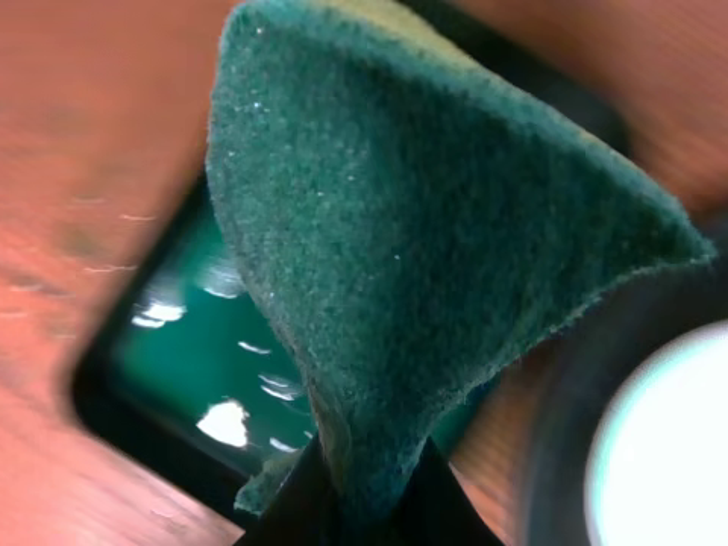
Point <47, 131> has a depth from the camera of 27 centimeters.
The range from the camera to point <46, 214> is 27 centimeters.
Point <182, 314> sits 27 centimeters from the camera.
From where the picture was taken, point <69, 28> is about 27 centimeters away.
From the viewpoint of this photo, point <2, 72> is 27 centimeters away.
